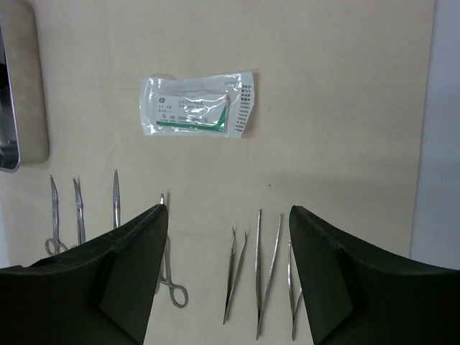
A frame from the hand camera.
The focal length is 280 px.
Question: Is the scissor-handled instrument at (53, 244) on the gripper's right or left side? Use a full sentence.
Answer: With the gripper as reference, the scissor-handled instrument at (53, 244) sits to the left.

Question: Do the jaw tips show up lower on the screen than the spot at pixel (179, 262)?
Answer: No.

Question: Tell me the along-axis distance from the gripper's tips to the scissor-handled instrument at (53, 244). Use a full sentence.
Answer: Moving straight along its axis, the tool tip reaches the level of the scissor-handled instrument at (53, 244) after 11.3 centimeters.

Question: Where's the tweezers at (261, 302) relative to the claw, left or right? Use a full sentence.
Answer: In this image, the tweezers at (261, 302) sit on the gripper's right.

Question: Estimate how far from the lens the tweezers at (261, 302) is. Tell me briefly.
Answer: The tweezers at (261, 302) sit 28.2 centimeters from the camera.

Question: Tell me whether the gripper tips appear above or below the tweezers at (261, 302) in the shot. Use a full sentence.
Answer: The gripper tips appear above the tweezers at (261, 302) in the shot.

